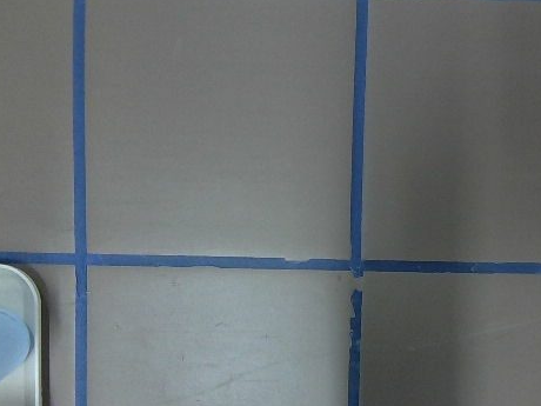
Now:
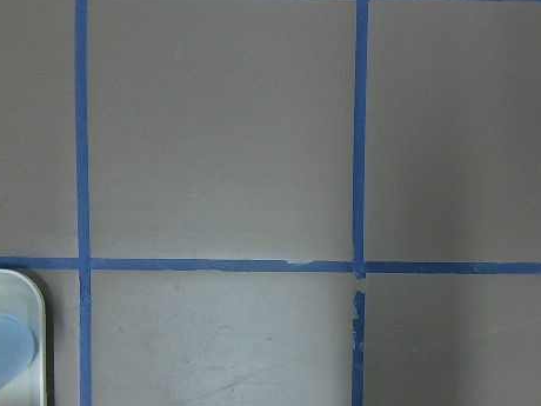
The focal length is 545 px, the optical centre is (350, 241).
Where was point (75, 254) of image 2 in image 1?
[72, 250]
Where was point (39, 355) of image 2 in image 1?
[34, 351]
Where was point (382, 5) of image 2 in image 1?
[382, 2]
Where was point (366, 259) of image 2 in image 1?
[364, 258]
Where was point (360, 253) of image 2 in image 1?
[358, 252]
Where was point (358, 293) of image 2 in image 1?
[355, 292]
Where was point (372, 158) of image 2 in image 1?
[370, 156]
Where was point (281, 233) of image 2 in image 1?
[279, 231]
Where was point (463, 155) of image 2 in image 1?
[463, 154]
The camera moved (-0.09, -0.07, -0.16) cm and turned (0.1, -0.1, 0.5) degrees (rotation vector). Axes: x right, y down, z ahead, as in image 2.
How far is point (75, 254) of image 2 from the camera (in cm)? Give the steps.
Match in image 1: (72, 250)
Lens distortion: small
With the camera's turn undone = (72, 250) rotated by (-0.1, 0.1, -0.5) degrees = (73, 253)
Disparity in x = 73 − 75 = -2 px, too small to triangulate
Depth by eye ≈ 47.2 cm
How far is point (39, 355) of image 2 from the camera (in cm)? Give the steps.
Match in image 1: (34, 351)
Lens distortion: small
With the camera's turn undone = (34, 351) rotated by (-0.1, 0.1, -0.5) degrees = (36, 355)
Disparity in x = 36 − 39 = -3 px, too small to triangulate
Depth by eye ≈ 46.8 cm
